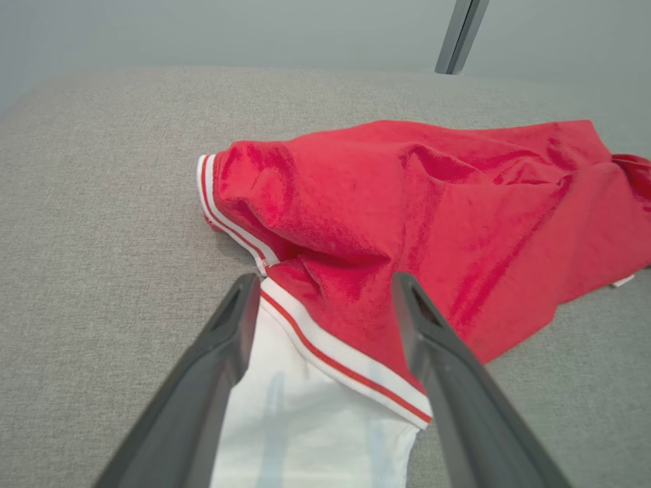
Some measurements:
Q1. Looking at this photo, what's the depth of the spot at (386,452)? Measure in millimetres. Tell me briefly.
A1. The spot at (386,452) sits 174 millimetres from the camera.

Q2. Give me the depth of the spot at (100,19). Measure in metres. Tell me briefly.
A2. Relative to the camera, the spot at (100,19) sits at a depth of 0.536 metres.

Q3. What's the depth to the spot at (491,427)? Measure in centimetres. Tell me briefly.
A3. From where the picture was taken, the spot at (491,427) is about 5.5 centimetres away.

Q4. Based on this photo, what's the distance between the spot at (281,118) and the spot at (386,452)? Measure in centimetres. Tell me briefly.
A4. The 3D distance between the spot at (281,118) and the spot at (386,452) comes to 28.0 centimetres.

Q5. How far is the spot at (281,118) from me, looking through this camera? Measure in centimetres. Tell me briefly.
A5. The estimated depth of the spot at (281,118) from the camera is 31.8 centimetres.

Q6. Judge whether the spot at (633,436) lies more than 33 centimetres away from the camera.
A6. No.

